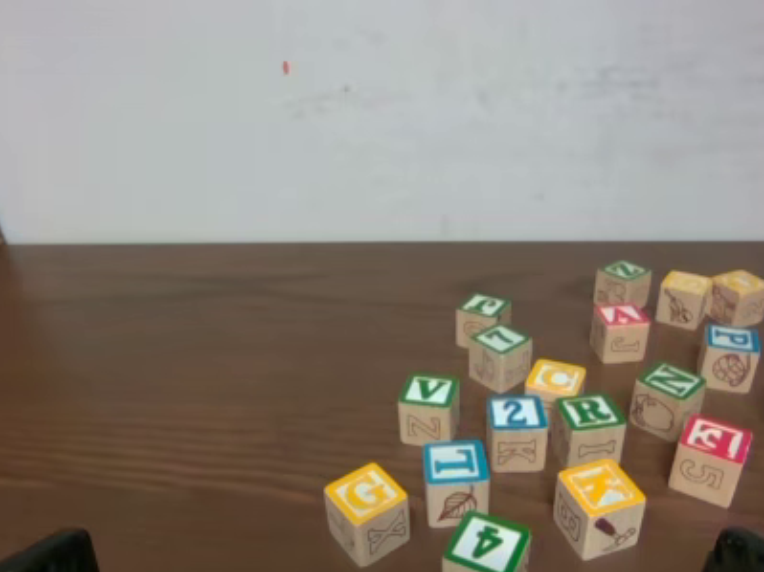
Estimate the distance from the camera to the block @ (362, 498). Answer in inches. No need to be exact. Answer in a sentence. The block @ (362, 498) sits 11 inches from the camera.
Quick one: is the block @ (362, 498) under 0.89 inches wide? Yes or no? no
